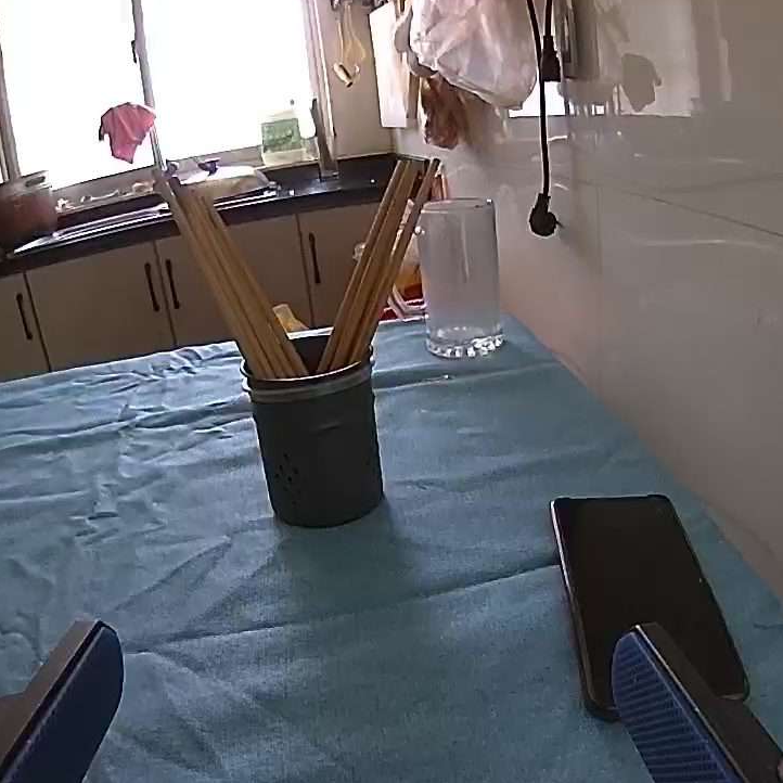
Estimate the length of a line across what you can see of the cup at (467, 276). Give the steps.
True span ≈ 7.5 cm
Edge pixels: (422, 280), (497, 275)
Apparent span = √((497 − 422)² + (280 − 275)²) = 75 px
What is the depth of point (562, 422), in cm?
50.4
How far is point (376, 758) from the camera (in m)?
0.25
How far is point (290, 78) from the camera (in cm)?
195.6
